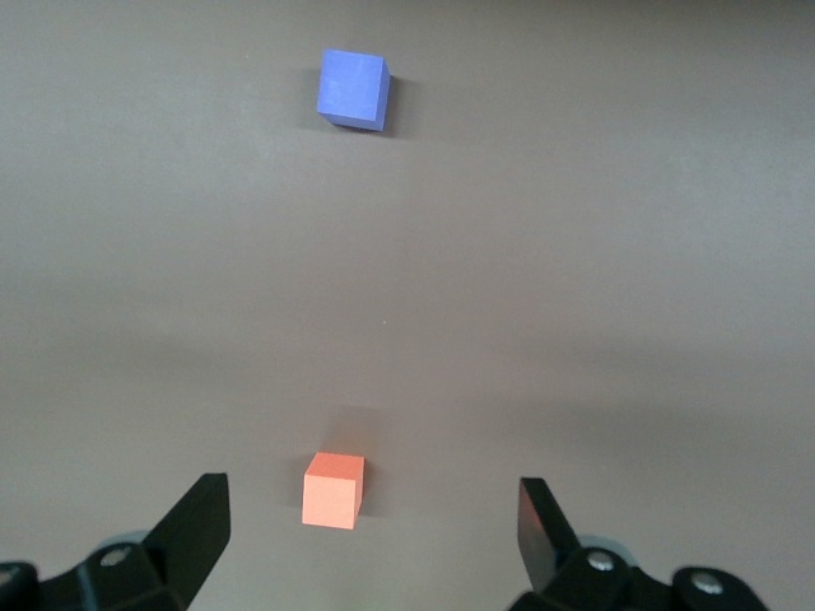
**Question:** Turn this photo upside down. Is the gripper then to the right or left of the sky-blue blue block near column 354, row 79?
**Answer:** Left.

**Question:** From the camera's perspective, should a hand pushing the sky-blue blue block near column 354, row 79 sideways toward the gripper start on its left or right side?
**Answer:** Left.

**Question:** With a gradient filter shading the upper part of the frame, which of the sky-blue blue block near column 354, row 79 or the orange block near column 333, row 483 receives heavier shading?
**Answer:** The sky-blue blue block.

